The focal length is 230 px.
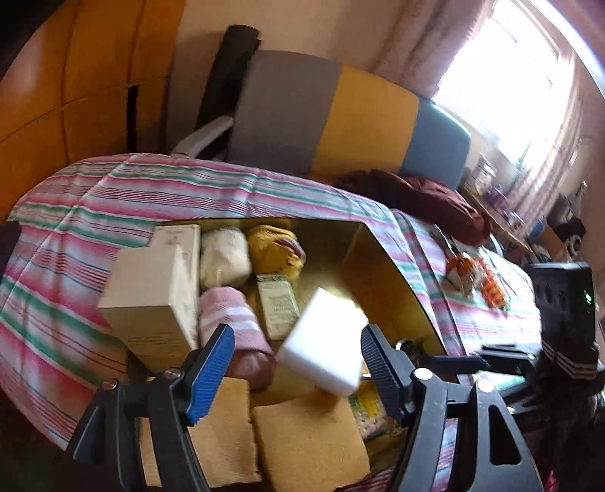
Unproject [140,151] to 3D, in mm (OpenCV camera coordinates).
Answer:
(-749, -533, 828)

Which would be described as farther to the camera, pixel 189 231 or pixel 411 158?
pixel 411 158

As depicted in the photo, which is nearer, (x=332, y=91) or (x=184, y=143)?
(x=184, y=143)

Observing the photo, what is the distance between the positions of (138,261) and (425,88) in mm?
1177

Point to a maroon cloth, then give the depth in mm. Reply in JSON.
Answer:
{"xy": [427, 197], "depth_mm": 516}

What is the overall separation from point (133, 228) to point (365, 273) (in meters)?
0.329

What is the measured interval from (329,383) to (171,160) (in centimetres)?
50.4

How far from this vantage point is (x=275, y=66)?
2.199 ft

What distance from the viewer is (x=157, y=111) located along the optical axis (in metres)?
0.826

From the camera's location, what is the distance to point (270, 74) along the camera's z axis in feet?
2.260

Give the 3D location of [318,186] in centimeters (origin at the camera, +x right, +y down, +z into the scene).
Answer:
(4.4, -16.0, 46.2)

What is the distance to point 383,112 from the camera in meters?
0.761

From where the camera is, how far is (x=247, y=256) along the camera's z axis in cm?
23.5

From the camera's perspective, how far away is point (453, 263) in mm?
341

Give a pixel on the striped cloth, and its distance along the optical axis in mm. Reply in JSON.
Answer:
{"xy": [114, 197], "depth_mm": 295}

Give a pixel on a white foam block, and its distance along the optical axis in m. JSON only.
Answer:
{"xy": [325, 341], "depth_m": 0.150}

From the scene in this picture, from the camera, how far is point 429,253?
15.97 inches

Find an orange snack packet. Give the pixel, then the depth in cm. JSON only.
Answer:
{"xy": [473, 276], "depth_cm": 31.6}

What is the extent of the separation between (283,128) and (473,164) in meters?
1.179

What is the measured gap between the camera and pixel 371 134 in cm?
81.7

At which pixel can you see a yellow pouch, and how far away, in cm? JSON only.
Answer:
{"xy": [274, 246], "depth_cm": 23.4}

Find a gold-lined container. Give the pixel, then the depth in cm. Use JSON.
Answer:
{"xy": [382, 265], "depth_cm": 27.3}

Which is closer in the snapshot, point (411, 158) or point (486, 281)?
point (486, 281)
